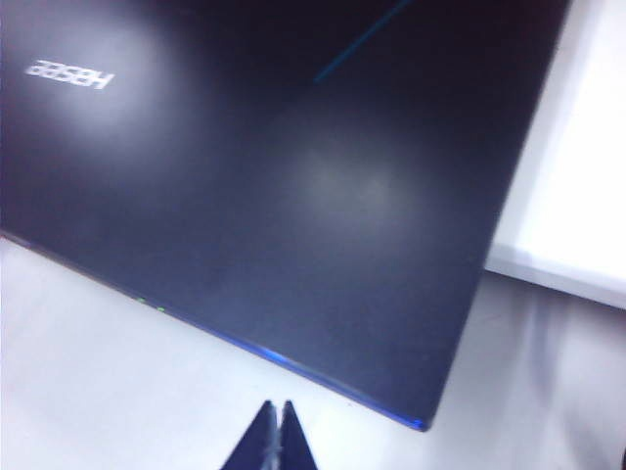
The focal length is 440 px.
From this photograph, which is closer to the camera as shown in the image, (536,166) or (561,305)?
(536,166)

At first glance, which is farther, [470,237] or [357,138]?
[357,138]

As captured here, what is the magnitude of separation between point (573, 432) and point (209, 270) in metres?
0.134

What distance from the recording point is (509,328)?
17.6 centimetres

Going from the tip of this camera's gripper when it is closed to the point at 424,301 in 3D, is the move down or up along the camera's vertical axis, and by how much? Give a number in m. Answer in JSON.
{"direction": "up", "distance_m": 0.020}

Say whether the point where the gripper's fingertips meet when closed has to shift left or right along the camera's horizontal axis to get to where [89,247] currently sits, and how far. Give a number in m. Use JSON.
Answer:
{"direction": "left", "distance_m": 0.061}

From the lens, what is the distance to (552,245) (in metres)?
0.134

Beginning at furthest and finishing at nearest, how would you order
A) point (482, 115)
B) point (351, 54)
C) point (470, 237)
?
point (351, 54), point (482, 115), point (470, 237)

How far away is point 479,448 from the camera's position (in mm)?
155

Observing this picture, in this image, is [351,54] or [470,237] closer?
[470,237]

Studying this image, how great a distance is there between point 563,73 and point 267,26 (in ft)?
0.384

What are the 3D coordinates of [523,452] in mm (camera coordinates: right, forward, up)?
(70, 152, -75)

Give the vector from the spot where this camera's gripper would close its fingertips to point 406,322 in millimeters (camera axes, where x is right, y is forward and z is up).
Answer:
(30, 12, 16)

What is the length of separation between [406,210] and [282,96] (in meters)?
0.064

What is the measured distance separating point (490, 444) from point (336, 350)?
0.086 m

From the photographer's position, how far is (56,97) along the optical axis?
182 mm

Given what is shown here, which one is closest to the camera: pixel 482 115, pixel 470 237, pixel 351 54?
pixel 470 237

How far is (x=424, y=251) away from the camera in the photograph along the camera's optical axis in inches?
4.61

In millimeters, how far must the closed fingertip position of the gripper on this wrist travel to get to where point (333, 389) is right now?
17

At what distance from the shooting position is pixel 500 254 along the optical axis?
13.8 centimetres

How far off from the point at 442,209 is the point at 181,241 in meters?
0.076

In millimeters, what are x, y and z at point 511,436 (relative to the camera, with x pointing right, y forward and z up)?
(67, 156, -70)

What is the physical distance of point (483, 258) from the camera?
0.374 feet

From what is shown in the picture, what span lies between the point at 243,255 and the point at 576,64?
0.486ft

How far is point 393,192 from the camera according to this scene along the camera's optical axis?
128 mm

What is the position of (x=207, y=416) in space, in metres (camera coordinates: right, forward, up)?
(-0.044, 0.176, -0.072)

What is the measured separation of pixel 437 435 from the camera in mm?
159
